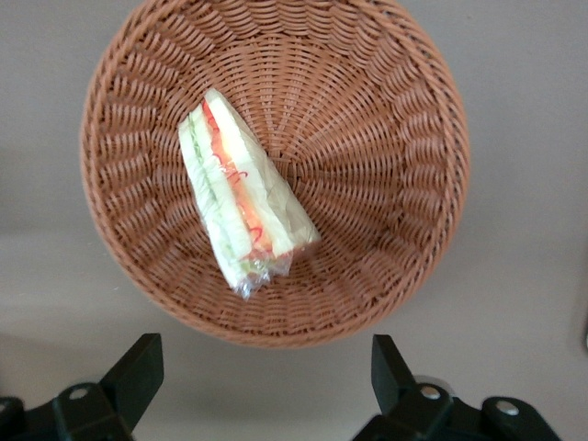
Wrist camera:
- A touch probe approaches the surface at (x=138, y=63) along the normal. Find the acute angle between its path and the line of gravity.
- 59°
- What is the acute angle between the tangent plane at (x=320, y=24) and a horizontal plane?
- 66°
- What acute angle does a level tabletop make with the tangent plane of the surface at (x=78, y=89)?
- 0°
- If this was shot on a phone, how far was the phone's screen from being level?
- 17°
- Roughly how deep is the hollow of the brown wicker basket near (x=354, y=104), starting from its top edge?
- 4.7 cm
